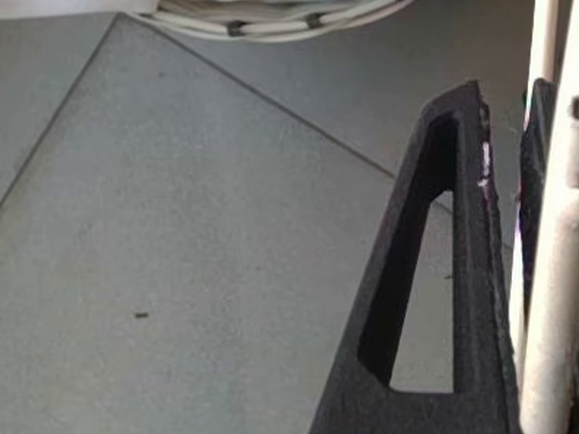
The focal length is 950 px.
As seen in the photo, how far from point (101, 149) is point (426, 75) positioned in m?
0.27

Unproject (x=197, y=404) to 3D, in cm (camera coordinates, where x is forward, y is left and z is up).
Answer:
(78.8, 7.0, -14.8)

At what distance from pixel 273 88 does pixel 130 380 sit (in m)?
0.26

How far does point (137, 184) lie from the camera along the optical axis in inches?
30.99

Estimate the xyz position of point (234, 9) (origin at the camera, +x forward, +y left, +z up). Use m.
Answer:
(0.448, 0.025, 0.098)

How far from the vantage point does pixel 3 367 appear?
2.656ft

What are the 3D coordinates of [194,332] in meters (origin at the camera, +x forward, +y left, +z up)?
(0.786, 0.073, -0.091)

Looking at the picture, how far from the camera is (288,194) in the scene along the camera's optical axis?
0.77 metres

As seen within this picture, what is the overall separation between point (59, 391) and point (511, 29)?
0.46m

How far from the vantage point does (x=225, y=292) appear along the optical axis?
0.78m

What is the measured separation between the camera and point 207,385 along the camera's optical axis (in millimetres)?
786

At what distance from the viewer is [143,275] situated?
31.09 inches

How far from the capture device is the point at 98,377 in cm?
79.9

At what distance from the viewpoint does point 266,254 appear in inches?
30.48

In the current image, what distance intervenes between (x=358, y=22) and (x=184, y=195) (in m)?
0.37

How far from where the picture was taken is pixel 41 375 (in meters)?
0.81
